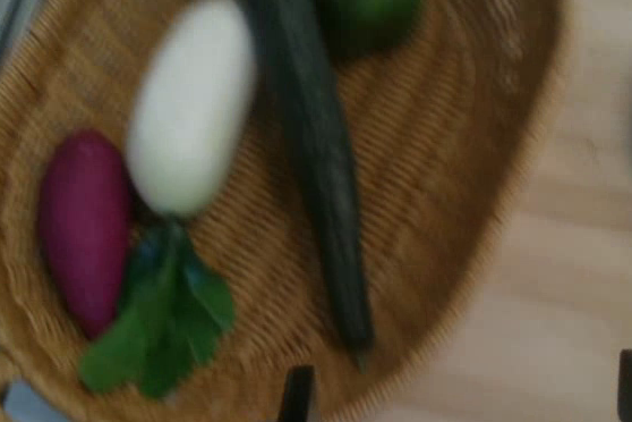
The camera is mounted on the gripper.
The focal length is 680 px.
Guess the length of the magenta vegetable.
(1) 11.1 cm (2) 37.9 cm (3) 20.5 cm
1

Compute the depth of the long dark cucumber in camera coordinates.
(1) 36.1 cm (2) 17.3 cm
1

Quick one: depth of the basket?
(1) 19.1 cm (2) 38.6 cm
2

